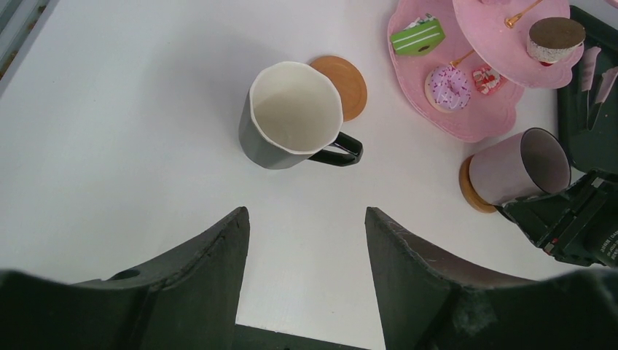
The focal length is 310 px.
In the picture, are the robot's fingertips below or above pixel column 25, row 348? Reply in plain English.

The robot's fingertips appear above pixel column 25, row 348 in the picture.

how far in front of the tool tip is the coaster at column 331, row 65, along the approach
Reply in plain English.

Counting only the direction the gripper points, the coaster at column 331, row 65 is ahead of the jaw tips by 291 mm.

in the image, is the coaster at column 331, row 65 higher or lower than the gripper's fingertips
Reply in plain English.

The coaster at column 331, row 65 is higher in the image.

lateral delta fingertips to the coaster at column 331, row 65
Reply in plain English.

The side offset from the fingertips to the coaster at column 331, row 65 works out to 30 mm to the right.

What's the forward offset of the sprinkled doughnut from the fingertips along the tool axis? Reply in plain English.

Projected onto the approach axis, the distance from the fingertips to the sprinkled doughnut comes to 293 mm.

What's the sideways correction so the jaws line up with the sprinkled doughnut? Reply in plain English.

The lateral shift required before the jaws line up with the sprinkled doughnut is 192 mm to the right.

